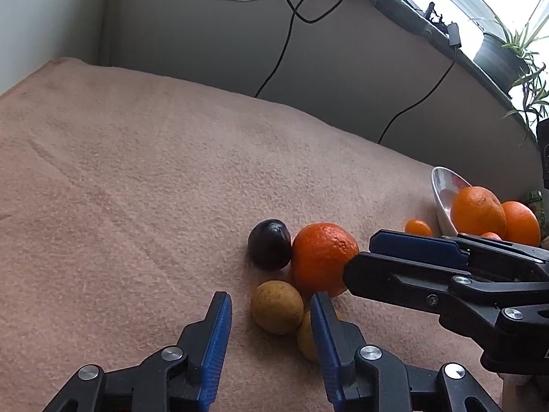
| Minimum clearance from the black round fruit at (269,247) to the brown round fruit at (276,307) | 19 mm |
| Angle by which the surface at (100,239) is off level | 0 deg |
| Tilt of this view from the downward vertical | 49 deg |
